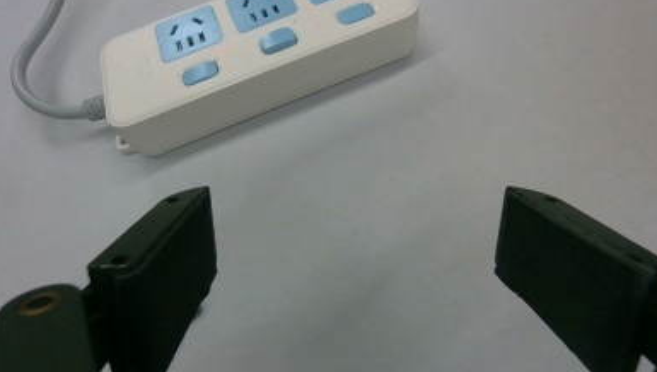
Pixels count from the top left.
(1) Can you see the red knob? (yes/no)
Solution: no
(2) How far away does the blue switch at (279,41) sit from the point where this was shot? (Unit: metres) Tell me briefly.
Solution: 0.181 m from the camera.
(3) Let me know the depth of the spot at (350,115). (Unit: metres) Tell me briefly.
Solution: Around 0.196 m.
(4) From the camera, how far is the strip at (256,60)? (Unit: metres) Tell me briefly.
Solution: That's 0.181 m.
